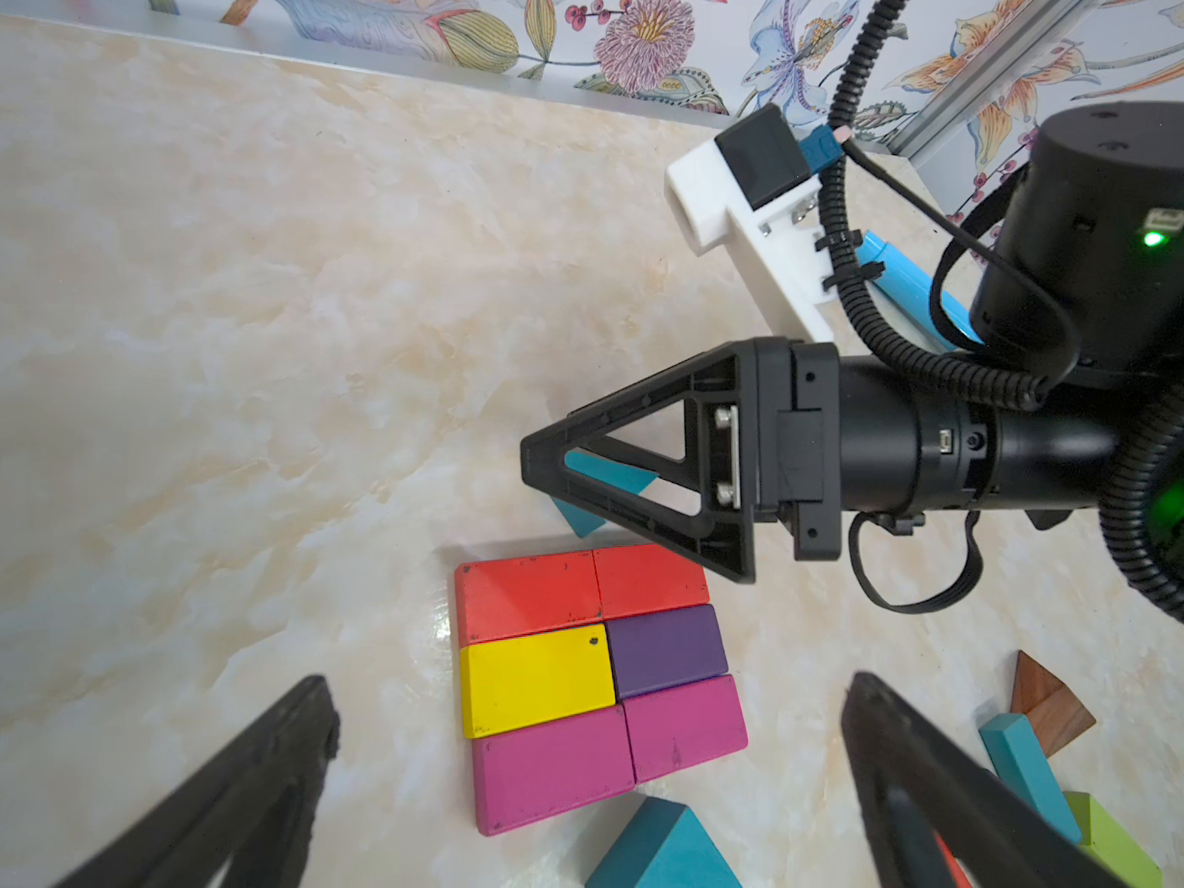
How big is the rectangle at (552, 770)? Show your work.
True size: about 6.1 cm
Opposite edges: (475, 790), (629, 751)
Size in pixels = sqrt((629 - 475)^2 + (790 - 751)^2) = 159 px
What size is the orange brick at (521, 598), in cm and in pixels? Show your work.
True size: about 6.1 cm
Opposite edges: (456, 605), (598, 591)
Size in pixels = sqrt((598 - 456)^2 + (605 - 591)^2) = 143 px
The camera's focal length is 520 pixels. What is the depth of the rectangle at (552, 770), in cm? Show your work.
Distance from the camera = focal length * true size / size in pixels = 520 * 6.1 / 159 = 19.9 cm
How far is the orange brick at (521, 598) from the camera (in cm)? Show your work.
Distance from the camera = focal length * true size / size in pixels = 520 * 6.1 / 143 = 22.2 cm
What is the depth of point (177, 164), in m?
0.24
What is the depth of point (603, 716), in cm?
21.1
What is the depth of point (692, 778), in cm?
23.2
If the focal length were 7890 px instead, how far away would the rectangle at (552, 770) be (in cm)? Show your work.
Distance from the camera = focal length * true size / size in pixels = 7890 * 6.1 / 159 = 302.7 cm
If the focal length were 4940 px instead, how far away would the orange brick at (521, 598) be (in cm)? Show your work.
Distance from the camera = focal length * true size / size in pixels = 4940 * 6.1 / 143 = 210.7 cm
